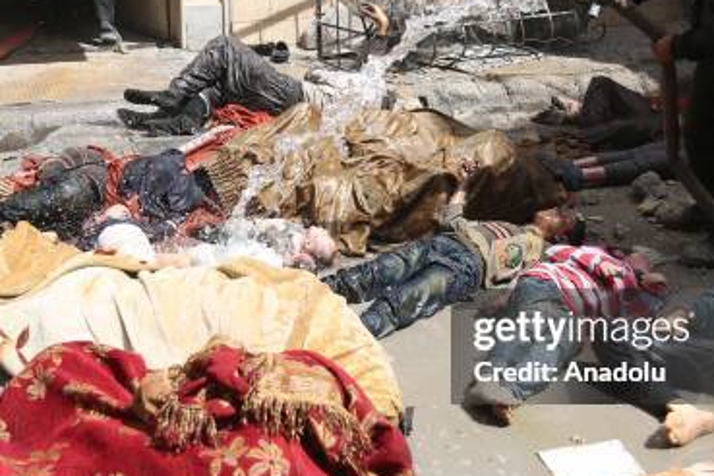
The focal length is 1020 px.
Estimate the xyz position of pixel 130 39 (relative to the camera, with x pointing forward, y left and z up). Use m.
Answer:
(8.45, 1.88, 1.65)

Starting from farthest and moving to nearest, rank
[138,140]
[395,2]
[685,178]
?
[395,2], [138,140], [685,178]

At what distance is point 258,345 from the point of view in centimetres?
332

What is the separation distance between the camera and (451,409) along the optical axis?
11.3ft

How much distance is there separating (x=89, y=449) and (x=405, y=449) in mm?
797

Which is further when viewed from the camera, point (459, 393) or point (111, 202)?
point (111, 202)

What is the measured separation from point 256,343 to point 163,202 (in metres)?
1.78

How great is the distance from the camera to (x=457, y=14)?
8.18 meters

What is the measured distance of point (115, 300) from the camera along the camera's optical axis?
352 centimetres

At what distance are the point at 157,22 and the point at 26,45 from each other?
3.51 ft

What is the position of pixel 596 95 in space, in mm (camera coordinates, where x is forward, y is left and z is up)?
(6489, -1522, 903)

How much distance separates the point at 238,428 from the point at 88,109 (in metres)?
4.29

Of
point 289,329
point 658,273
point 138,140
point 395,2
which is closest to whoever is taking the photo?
point 289,329

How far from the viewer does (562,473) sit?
3.09 m

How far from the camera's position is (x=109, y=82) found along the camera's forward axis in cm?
701

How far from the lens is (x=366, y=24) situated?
7.55 metres

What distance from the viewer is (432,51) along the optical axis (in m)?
7.69

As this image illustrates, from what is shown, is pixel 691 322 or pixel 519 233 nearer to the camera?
pixel 691 322

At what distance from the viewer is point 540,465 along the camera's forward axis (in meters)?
3.14

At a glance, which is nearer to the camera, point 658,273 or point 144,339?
point 144,339

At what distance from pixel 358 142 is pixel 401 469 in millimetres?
2742

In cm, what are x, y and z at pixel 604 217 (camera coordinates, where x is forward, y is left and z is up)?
(529, -128, 11)

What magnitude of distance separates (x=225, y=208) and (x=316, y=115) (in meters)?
0.81
